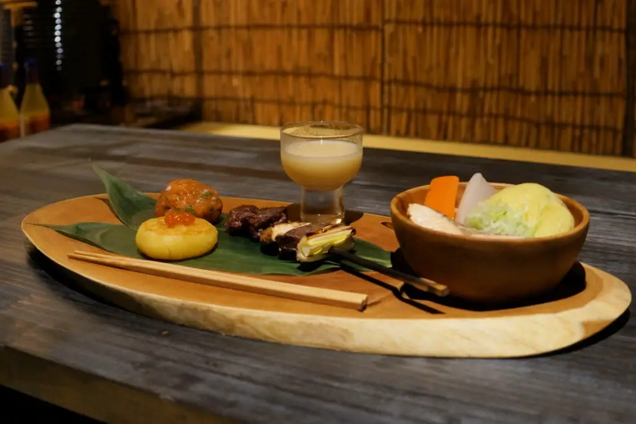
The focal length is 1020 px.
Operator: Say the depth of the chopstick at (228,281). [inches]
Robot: around 26.7 inches
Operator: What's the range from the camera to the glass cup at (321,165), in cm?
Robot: around 81.4 centimetres
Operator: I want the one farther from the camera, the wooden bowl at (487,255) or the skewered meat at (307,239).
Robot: the skewered meat
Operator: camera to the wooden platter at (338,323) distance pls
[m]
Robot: around 0.621 metres
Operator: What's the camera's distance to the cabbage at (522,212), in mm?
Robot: around 658 millimetres
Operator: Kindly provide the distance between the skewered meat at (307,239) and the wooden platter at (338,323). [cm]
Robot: around 10.7 centimetres
